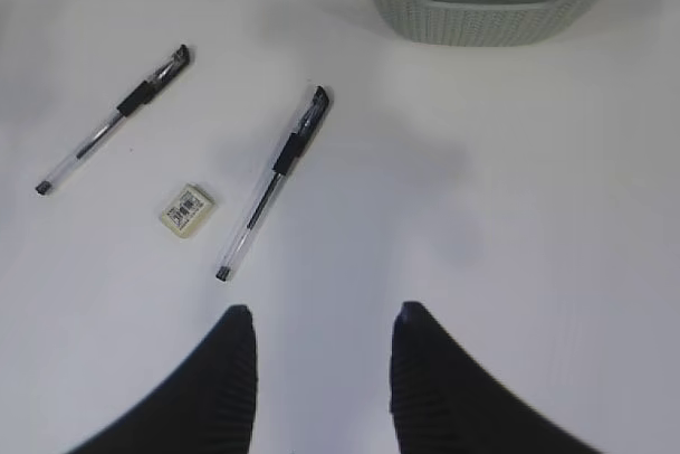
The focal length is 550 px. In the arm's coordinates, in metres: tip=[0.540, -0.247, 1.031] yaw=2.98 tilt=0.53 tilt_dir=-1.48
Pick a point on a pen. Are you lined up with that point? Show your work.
Pen: pixel (147, 91)
Where the gripper would land: (365, 272)
Offset right in the picture ≈ -0.157 m
Offset up in the picture ≈ 0.130 m
Picture right, in the arm's axes = (cos(yaw), sin(yaw)) = (cos(2.98), sin(2.98)) = (-0.987, 0.161)
Picture up, in the arm's axes = (-sin(yaw), cos(yaw)) = (-0.161, -0.987)
Move = offset right * picture right + offset up * picture up = -0.157 * (-0.987, 0.161) + 0.130 * (-0.161, -0.987) = (0.134, -0.154) m
New position = tip + move = (0.540, -0.247) + (0.134, -0.154) = (0.674, -0.401) m
Distance to move = sqrt(0.134^2 + (-0.154)^2) = 0.204 m
Lined up (within 0.02 m)? 0.204 >= 0.02, so no
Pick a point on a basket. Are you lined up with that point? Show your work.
Basket: pixel (442, 1)
Where the gripper would land: (365, 272)
Offset right in the picture ≈ 0.046 m
Offset up in the picture ≈ 0.151 m
Picture right, in the arm's axes = (cos(yaw), sin(yaw)) = (cos(2.98), sin(2.98)) = (-0.987, 0.161)
Picture up, in the arm's axes = (-sin(yaw), cos(yaw)) = (-0.161, -0.987)
Move = offset right * picture right + offset up * picture up = 0.046 * (-0.987, 0.161) + 0.151 * (-0.161, -0.987) = (-0.070, -0.142) m
New position = tip + move = (0.540, -0.247) + (-0.070, -0.142) = (0.470, -0.389) m
Distance to move = sqrt((-0.070)^2 + (-0.142)^2) = 0.158 m
Lined up (within 0.02 m)? 0.158 >= 0.02, so no
